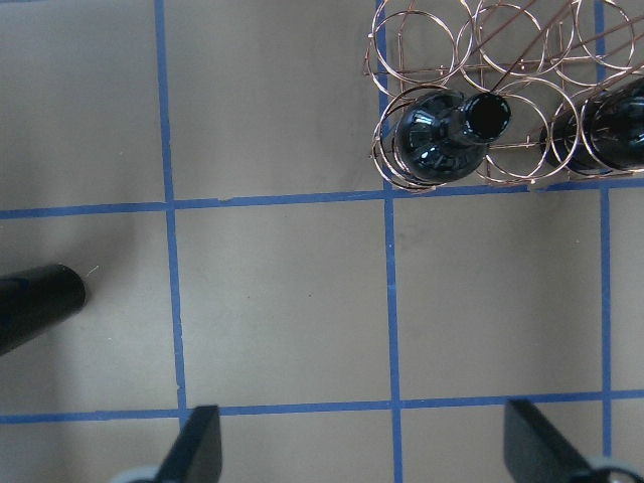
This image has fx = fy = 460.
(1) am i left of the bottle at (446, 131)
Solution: yes
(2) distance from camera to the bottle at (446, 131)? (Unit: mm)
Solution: 315
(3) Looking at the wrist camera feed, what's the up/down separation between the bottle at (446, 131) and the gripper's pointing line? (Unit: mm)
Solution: up by 118
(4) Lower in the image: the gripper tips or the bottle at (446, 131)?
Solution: the gripper tips
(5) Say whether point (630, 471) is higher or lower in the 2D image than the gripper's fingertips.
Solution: lower
